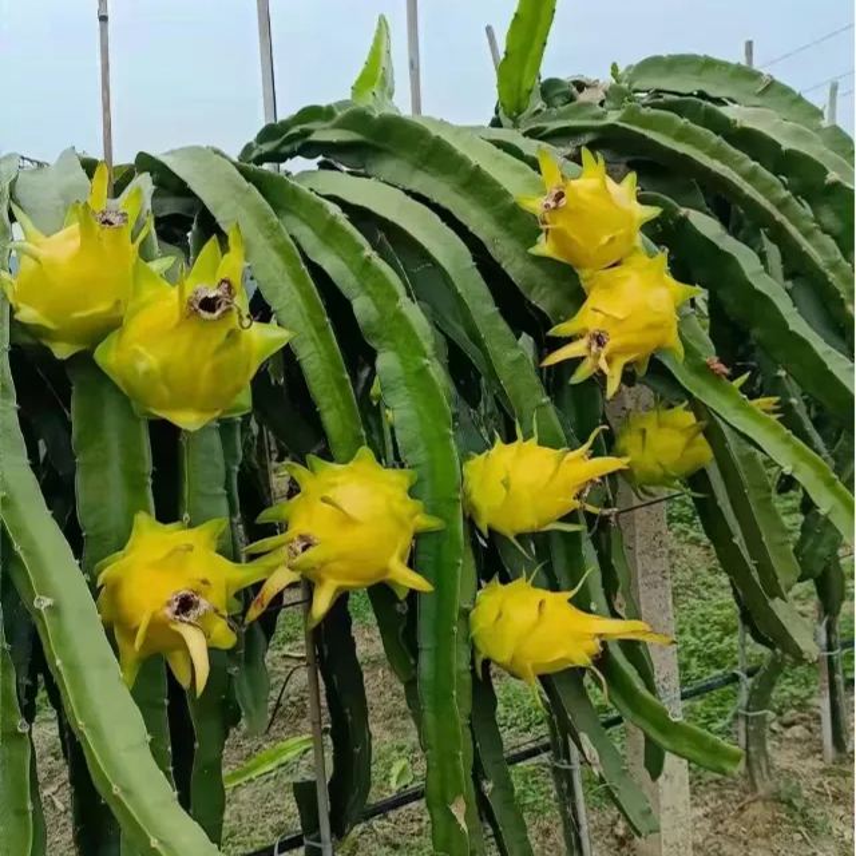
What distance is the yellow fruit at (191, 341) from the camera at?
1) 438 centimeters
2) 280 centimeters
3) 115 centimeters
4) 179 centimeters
3
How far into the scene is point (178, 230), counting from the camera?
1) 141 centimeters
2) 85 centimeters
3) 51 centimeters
1
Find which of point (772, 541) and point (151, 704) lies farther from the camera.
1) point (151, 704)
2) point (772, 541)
2
